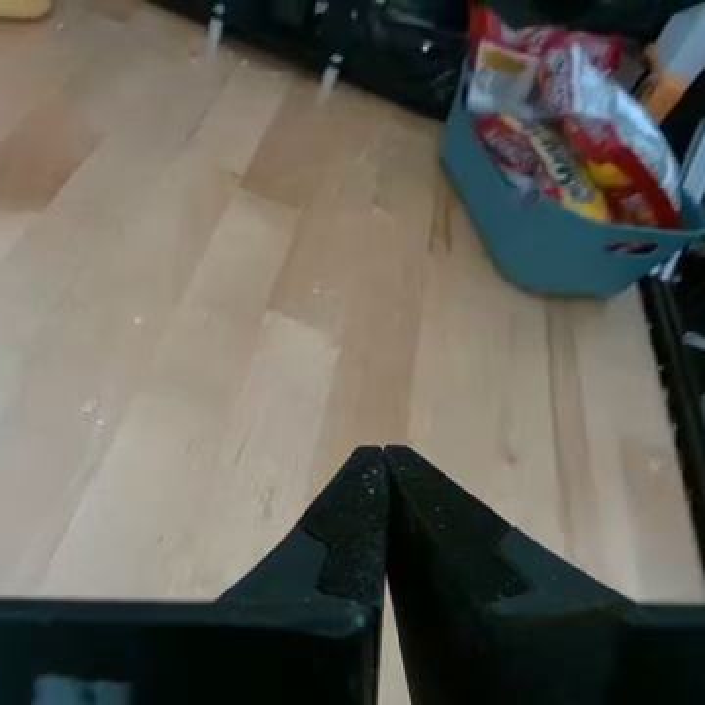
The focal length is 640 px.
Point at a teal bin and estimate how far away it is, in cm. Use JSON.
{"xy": [559, 253], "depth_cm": 43.6}
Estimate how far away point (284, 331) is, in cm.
36.5
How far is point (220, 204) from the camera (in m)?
0.42
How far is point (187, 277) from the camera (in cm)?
36.8
